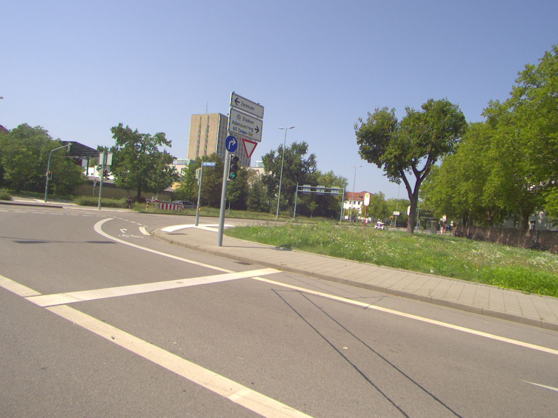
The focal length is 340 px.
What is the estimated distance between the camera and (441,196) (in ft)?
167

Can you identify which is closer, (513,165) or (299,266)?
(299,266)

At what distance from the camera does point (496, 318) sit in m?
6.81

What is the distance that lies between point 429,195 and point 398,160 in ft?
105

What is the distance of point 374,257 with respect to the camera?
38.2ft

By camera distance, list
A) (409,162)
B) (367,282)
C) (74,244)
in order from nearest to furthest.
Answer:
(367,282) < (74,244) < (409,162)

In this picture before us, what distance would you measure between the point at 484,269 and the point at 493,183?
101 feet

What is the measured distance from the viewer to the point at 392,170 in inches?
986

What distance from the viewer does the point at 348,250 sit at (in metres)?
12.0

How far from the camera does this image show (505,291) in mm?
9067

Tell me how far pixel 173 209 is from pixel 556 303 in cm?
2951

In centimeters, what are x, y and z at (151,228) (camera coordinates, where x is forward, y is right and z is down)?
(1662, -610, 92)

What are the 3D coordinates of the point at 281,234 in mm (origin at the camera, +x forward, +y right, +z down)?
(15272, 137, 1107)

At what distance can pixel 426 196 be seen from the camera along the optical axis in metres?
62.3

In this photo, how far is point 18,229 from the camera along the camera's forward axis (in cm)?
1131

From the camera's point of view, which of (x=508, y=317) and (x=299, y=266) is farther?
(x=299, y=266)

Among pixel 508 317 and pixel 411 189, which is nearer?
pixel 508 317

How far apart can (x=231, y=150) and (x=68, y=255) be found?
6112mm

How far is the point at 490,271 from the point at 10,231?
48.5 ft

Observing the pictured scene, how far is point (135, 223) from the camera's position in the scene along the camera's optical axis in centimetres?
1764

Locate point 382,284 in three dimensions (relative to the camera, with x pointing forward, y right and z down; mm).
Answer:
(8448, 2578, 1808)

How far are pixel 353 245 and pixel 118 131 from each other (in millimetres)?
47644

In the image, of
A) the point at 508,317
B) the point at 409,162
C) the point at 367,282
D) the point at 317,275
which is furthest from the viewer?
the point at 409,162
